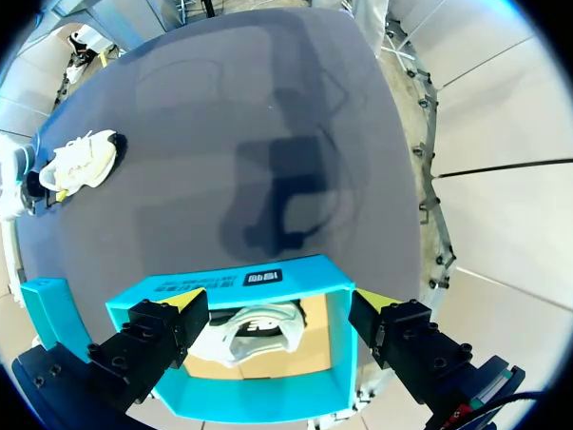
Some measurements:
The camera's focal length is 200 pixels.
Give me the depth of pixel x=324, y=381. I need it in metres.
0.332 metres
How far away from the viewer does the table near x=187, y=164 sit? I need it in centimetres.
33.5 centimetres
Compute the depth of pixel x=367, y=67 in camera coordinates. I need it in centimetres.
35.2 centimetres
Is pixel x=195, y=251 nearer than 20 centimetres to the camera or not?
no
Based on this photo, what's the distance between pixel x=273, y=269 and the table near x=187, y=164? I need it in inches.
9.7 inches
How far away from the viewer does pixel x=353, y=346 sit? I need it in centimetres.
22.5 centimetres
